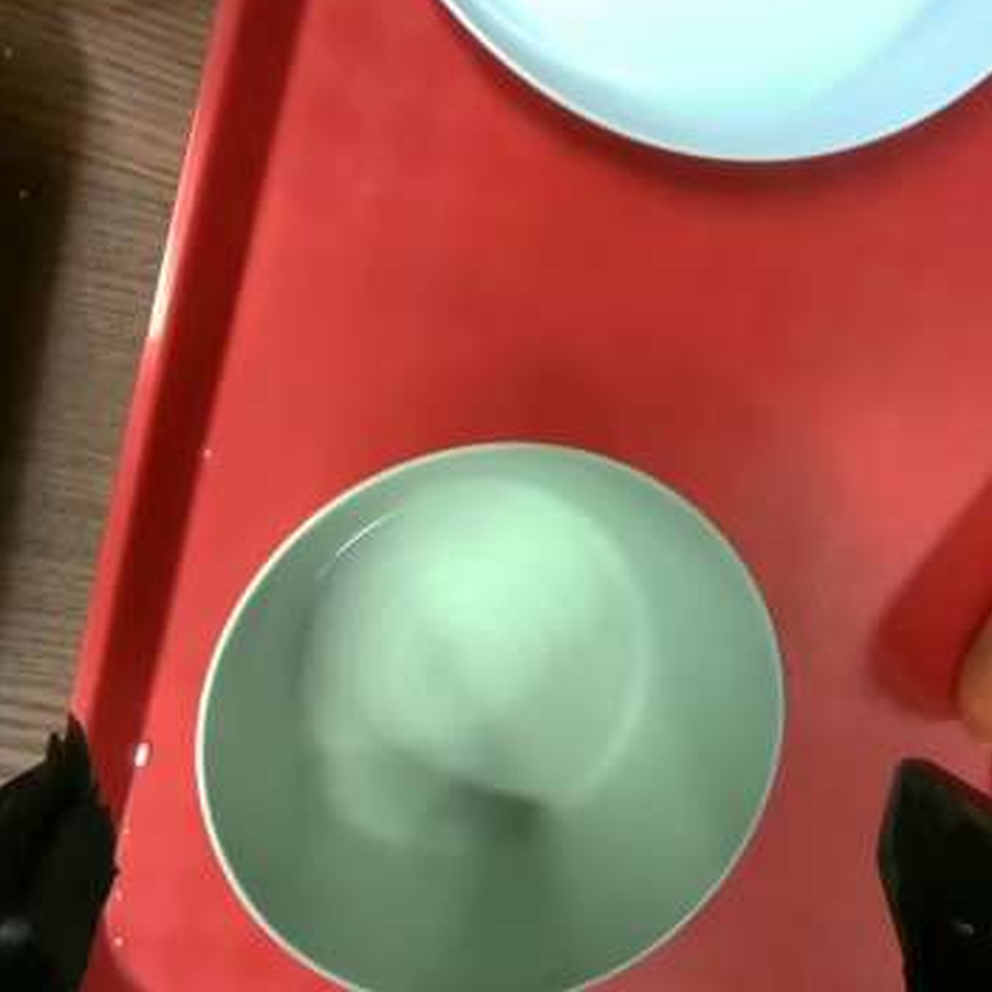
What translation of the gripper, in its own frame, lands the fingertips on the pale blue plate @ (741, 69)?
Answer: 5.9 centimetres to the right, 6.6 centimetres up, 16.9 centimetres forward.
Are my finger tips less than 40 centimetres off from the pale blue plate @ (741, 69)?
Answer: Yes.
